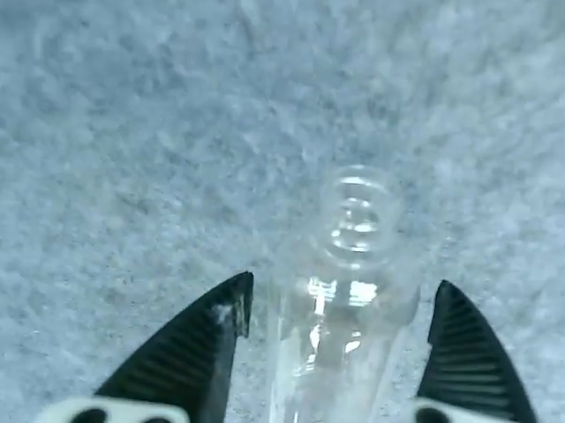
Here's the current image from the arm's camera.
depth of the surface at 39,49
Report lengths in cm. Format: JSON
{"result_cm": 10.7}
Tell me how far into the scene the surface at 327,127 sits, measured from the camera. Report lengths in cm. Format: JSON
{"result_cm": 10.7}
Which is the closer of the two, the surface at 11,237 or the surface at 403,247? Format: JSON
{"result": "surface at 403,247"}
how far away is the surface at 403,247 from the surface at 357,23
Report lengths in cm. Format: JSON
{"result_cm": 6.5}
